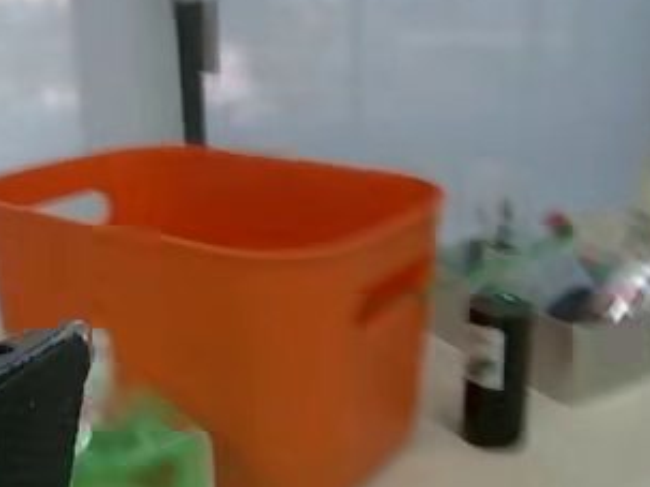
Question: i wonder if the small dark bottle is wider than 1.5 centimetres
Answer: yes

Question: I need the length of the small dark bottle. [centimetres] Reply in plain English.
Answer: Probably 8.8 centimetres.

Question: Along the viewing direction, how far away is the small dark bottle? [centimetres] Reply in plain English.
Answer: 45.4 centimetres or so.

